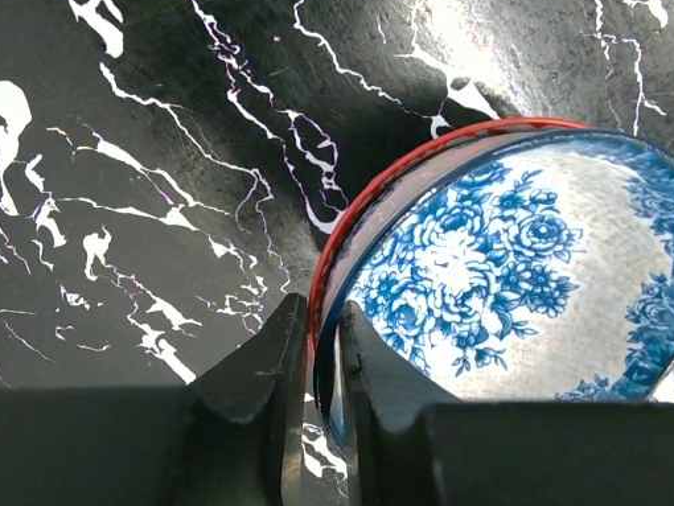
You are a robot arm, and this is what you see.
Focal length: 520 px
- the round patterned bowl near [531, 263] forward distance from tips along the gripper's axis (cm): 2
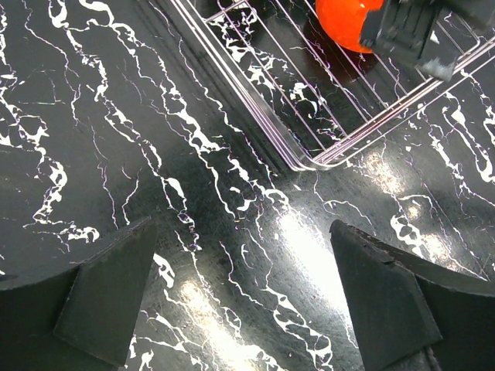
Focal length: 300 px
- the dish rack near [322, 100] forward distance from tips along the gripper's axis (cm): 23
